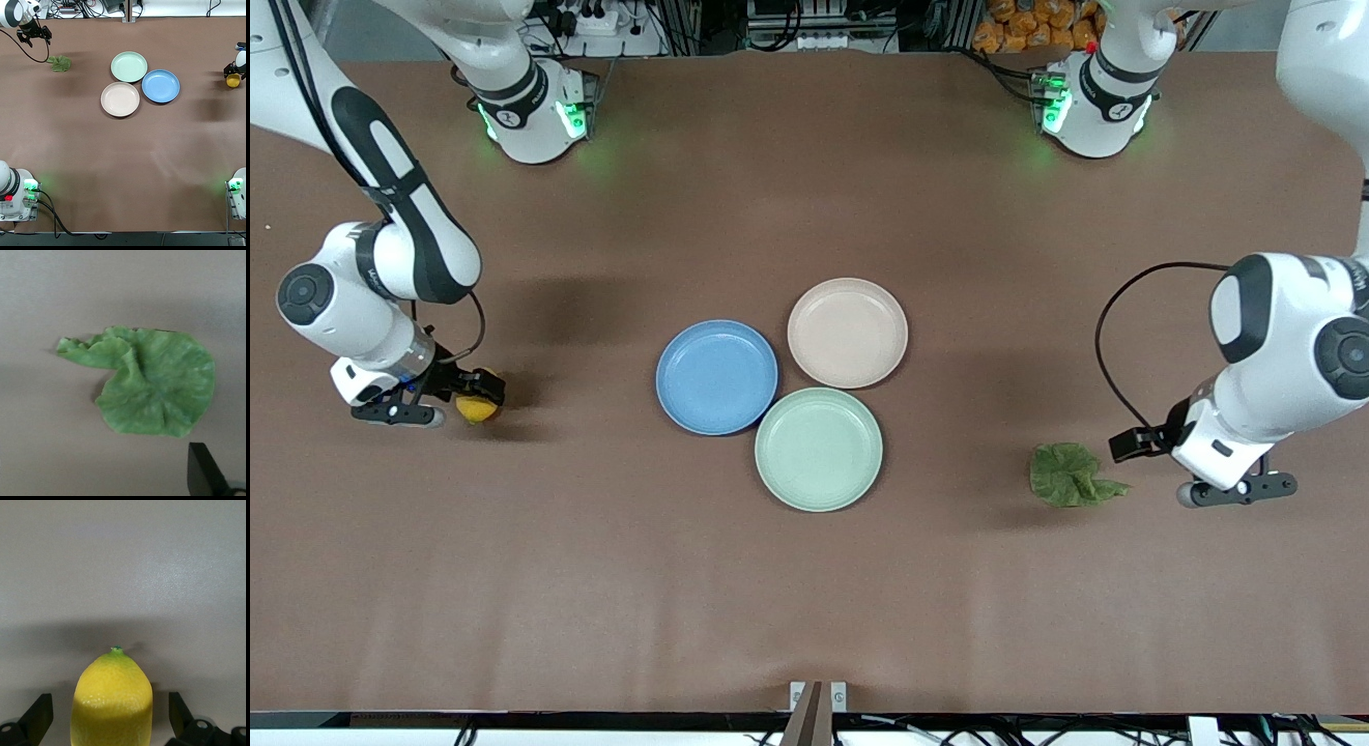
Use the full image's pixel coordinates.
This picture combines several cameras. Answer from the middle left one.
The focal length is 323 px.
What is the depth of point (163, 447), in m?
0.32
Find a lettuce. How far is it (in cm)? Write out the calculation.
Pixel: (156, 383)
Opposite edges: (130, 432), (138, 328)
Apparent size = √((138 - 130)² + (432 - 328)²) = 104 px
Physical size ≈ 10.0 cm
Depth = focal length × physical size / apparent size = 323 × 10.0 / 104 = 31.1 cm
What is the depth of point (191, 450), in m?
0.14
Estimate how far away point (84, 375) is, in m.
0.30
